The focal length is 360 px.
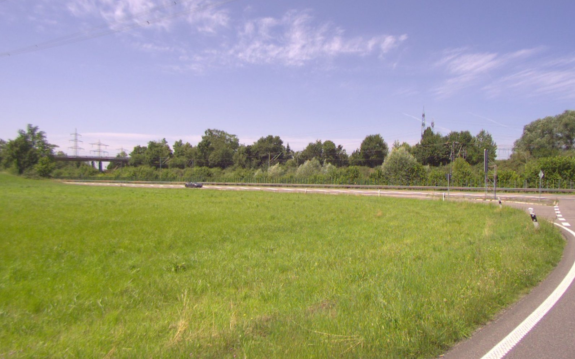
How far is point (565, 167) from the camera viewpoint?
168ft

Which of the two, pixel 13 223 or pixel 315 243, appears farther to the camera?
pixel 13 223

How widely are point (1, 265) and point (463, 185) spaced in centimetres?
6108

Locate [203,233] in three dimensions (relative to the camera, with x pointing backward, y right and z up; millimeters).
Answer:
(-14291, -3320, -2089)

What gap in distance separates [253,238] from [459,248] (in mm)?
6869

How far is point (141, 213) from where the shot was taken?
73.7ft

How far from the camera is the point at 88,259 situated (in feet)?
32.0

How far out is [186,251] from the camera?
35.9 ft

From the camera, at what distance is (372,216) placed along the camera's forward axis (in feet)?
68.1

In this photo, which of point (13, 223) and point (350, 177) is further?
point (350, 177)

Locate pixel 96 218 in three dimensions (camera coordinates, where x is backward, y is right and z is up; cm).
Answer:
(-1792, -943, -188)

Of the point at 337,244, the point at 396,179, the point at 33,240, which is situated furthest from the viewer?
the point at 396,179

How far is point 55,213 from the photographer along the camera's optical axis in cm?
2167

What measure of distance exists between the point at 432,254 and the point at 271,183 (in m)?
68.1

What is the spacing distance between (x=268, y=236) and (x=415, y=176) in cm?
5447

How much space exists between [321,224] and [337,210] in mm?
8053

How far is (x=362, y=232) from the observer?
14.8m

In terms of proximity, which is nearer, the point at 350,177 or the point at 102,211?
the point at 102,211

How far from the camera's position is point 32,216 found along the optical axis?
2037 cm

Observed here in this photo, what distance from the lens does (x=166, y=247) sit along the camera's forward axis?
1168 centimetres

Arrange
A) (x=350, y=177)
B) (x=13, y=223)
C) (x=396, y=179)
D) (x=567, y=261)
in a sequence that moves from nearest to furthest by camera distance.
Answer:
(x=567, y=261), (x=13, y=223), (x=396, y=179), (x=350, y=177)

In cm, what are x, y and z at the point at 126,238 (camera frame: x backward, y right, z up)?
(-1300, -580, -204)

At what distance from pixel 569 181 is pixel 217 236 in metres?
57.3
